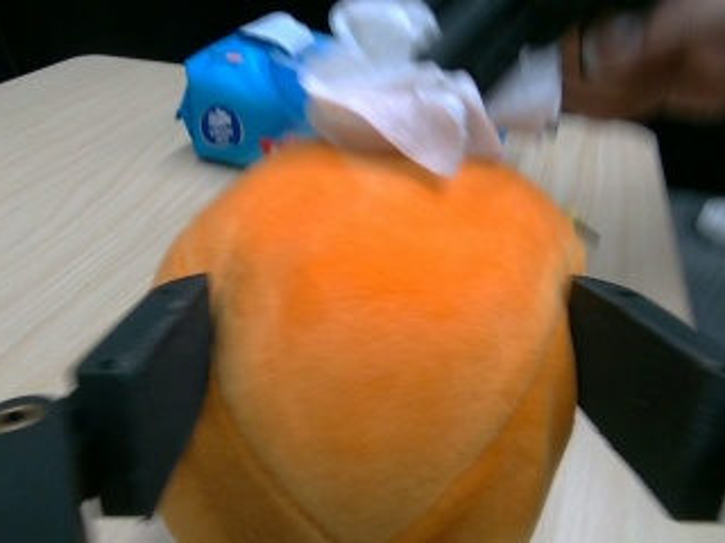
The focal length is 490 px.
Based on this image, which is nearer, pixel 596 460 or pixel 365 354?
pixel 365 354

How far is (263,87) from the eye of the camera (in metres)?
0.303

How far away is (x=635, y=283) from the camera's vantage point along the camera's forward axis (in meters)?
0.261

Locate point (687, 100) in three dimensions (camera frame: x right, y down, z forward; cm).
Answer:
(12.6, -6.7, 19.5)

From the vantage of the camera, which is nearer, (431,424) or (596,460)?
(431,424)

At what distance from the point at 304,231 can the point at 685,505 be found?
0.242ft

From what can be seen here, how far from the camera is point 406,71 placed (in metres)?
0.108

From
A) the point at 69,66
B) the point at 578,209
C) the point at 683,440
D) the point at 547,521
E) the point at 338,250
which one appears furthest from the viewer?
the point at 69,66

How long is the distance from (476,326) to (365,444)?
0.085 ft

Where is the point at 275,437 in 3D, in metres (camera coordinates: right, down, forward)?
(-0.013, 0.025, 0.072)

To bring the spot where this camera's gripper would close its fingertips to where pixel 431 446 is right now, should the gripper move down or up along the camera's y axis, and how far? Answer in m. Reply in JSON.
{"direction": "down", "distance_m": 0.018}

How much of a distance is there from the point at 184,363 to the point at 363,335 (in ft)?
0.089

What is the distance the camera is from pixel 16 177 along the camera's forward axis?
1.084ft

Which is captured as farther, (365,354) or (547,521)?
(547,521)

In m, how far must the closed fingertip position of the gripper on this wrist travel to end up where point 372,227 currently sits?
0.024

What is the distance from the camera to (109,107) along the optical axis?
0.429 metres

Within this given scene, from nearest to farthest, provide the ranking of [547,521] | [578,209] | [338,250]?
1. [338,250]
2. [547,521]
3. [578,209]

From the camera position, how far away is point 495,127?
0.116 metres

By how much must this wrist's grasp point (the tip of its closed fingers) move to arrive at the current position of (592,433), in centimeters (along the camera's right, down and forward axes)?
(8.3, 5.5, 7.7)

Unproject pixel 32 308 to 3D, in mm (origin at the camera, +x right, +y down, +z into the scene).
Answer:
(-162, 18, 233)

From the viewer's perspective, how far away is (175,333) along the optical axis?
2.76 inches

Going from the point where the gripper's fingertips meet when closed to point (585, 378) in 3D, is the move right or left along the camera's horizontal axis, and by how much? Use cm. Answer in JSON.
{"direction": "right", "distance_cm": 3.5}

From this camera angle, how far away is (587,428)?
0.633 ft

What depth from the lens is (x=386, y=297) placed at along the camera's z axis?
76 millimetres

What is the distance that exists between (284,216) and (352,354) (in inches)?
1.17

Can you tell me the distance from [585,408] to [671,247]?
0.244 metres

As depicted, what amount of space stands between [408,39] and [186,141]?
1.013 feet
